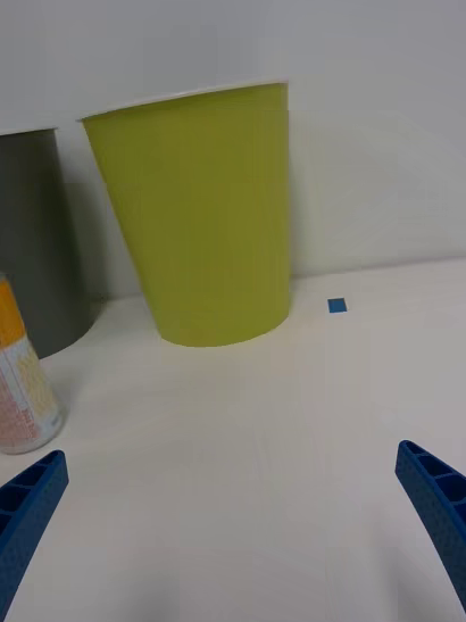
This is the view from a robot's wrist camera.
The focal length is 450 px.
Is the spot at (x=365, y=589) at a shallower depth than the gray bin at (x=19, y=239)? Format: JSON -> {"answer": true}
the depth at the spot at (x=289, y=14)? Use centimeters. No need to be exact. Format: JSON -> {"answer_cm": 48}
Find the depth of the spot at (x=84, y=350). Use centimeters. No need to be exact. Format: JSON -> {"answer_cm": 49}
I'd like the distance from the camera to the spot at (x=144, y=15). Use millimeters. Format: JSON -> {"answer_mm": 494}
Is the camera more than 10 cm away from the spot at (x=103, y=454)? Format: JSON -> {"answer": true}
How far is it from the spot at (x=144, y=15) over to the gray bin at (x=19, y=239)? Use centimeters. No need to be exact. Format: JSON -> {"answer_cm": 28}
